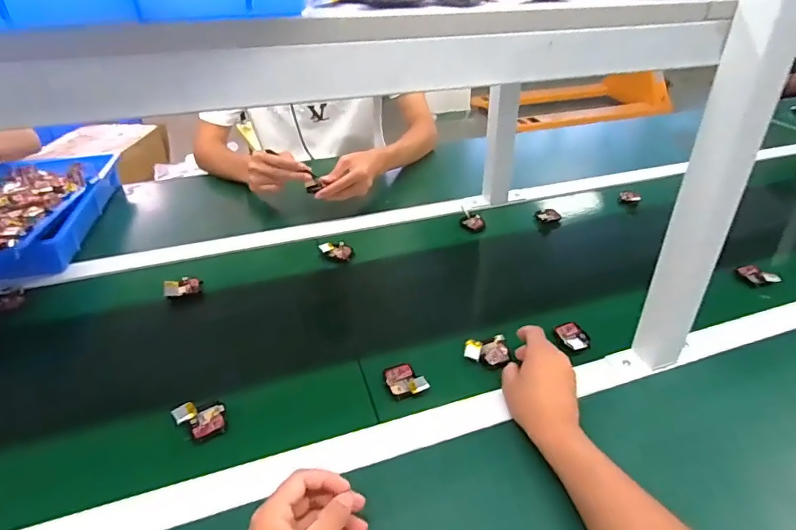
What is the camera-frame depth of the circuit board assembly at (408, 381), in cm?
57.9
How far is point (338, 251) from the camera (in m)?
0.804
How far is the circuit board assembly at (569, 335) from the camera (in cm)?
64.3
